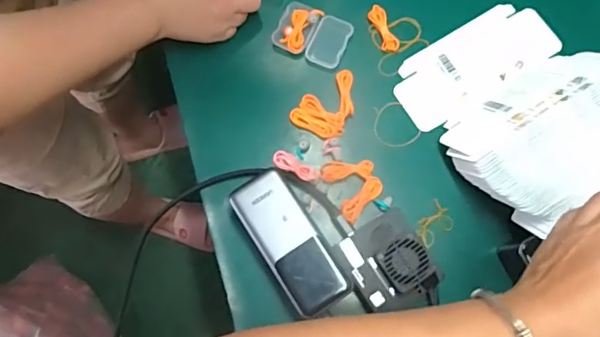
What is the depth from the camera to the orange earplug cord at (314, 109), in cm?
52.2
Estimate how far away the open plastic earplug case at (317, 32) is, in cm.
54.6
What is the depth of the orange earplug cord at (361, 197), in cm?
49.6
